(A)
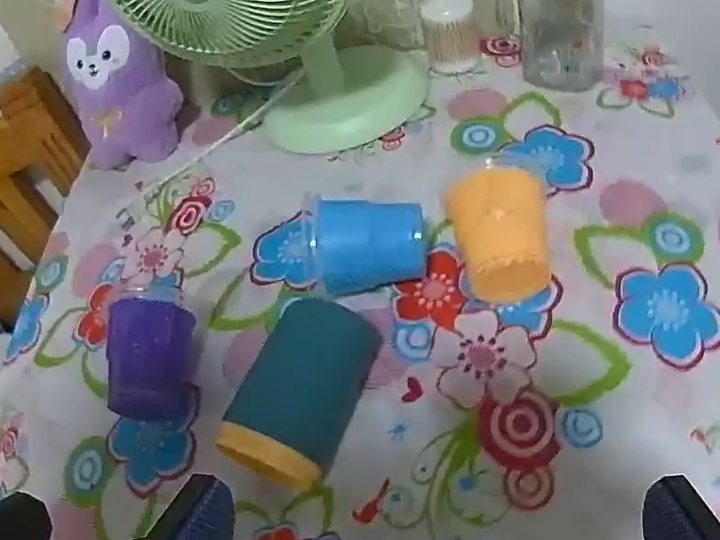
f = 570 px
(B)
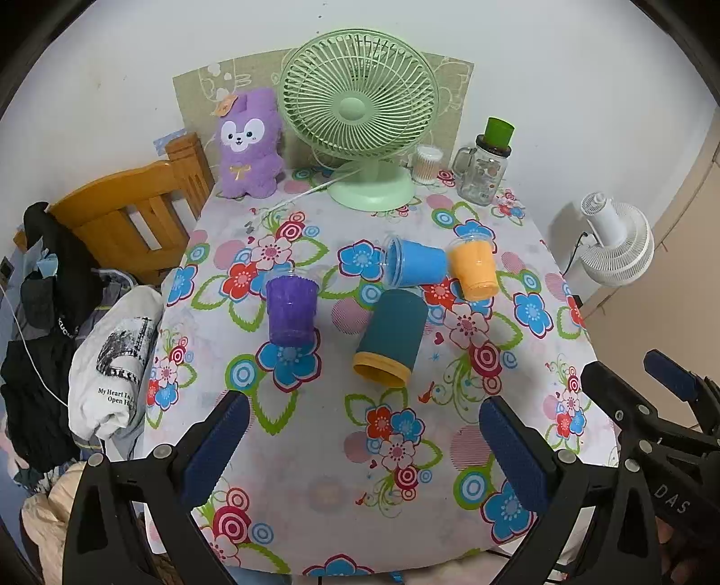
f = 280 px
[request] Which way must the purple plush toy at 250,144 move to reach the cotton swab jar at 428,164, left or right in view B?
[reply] Right
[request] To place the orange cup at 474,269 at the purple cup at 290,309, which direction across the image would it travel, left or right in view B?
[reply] Left
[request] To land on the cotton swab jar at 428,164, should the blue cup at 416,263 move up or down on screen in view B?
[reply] Up
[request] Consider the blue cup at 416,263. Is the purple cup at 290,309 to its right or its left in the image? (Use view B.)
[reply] Left
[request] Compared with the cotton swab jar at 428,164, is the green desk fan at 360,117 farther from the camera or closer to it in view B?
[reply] Closer
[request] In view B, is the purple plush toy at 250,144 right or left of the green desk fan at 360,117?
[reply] Left
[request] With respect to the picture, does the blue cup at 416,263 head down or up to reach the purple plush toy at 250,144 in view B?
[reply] Up
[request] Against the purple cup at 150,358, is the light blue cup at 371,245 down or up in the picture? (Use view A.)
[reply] Up
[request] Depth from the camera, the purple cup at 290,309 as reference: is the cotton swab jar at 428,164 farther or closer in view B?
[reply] Farther
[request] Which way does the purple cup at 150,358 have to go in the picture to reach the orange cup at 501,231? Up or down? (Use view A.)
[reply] Up
